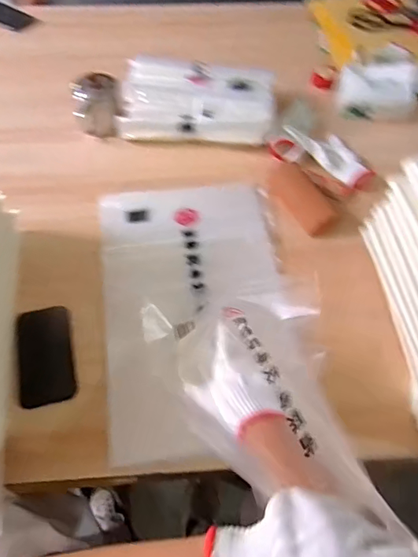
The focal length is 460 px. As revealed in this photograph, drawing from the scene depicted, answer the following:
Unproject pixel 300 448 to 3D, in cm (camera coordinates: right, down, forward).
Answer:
(8.7, 16.2, 43.8)

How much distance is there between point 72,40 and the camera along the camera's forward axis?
1174 mm

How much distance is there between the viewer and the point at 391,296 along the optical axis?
0.722m

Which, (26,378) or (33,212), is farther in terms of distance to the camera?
(33,212)

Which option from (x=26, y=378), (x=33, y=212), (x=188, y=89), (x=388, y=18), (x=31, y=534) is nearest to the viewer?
(x=31, y=534)

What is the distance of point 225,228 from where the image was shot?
80.3cm

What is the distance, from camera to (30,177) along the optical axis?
0.887m

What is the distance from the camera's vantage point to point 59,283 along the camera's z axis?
2.399 ft

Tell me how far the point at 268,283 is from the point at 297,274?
0.047 meters

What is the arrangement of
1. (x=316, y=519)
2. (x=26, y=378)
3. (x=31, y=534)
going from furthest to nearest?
(x=26, y=378) > (x=31, y=534) > (x=316, y=519)

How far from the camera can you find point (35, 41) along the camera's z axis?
1.192 metres

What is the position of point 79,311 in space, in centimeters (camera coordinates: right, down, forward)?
(-20.1, 5.2, 71.5)

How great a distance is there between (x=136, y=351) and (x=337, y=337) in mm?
294

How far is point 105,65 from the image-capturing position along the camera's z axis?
44.92 inches

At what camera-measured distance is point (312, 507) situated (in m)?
0.324

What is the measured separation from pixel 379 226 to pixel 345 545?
55.5cm

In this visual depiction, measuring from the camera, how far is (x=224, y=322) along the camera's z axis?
0.623 meters

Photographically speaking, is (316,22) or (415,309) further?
(316,22)

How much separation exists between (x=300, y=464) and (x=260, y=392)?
96mm

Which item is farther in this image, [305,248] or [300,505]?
[305,248]

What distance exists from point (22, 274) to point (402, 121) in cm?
95.1

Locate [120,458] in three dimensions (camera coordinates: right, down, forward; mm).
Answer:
(-114, 233, 598)

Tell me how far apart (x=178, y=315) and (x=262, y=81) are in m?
0.509
